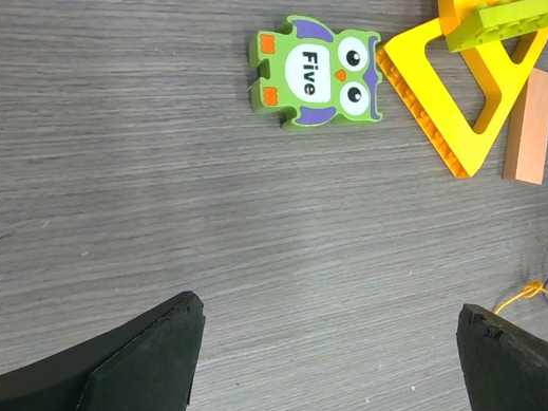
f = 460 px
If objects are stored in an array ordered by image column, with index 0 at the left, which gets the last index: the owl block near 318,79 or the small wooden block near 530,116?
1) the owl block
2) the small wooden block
2) the small wooden block
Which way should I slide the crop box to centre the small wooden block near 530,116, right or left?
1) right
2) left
1) right
